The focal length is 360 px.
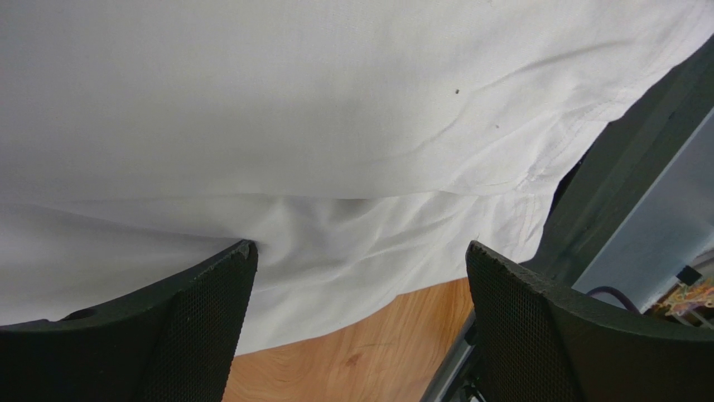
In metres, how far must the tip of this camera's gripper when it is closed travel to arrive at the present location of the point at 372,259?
0.045

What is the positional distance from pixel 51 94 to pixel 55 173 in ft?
0.079

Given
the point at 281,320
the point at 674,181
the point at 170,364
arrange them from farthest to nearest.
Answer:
the point at 674,181, the point at 281,320, the point at 170,364

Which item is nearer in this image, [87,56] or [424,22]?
[87,56]

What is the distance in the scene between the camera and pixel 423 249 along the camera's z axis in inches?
8.09

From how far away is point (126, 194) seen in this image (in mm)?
115

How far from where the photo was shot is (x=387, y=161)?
15.4cm

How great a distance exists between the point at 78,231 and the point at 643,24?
0.254m

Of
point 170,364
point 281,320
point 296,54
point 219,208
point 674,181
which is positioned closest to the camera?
point 170,364

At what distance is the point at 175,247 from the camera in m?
0.135

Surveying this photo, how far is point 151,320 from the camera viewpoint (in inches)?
3.00

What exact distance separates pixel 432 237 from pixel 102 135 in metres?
0.155

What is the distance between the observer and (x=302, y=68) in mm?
114

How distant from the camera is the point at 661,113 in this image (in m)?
0.236

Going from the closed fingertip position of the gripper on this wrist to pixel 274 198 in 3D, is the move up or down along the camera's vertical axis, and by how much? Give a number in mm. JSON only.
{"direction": "up", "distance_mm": 21}

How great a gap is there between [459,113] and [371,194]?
0.052 m

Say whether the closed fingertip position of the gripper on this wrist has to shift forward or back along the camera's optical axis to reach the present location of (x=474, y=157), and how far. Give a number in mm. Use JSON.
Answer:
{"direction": "forward", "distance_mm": 27}

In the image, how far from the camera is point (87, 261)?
0.124 metres

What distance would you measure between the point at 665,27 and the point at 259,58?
0.203 metres

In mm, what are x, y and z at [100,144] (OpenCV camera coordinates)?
(-75, -17, 102)

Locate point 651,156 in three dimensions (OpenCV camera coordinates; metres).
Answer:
(0.219, -0.037, 0.270)

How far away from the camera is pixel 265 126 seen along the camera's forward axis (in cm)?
12.0

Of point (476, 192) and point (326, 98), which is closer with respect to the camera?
point (326, 98)

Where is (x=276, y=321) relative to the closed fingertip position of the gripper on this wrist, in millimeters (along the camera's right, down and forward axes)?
(-44, 42, 39)

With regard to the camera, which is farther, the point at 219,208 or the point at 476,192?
the point at 476,192

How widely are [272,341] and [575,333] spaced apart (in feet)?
0.528

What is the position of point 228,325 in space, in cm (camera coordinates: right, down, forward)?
(-4.4, 4.0, 11.9)
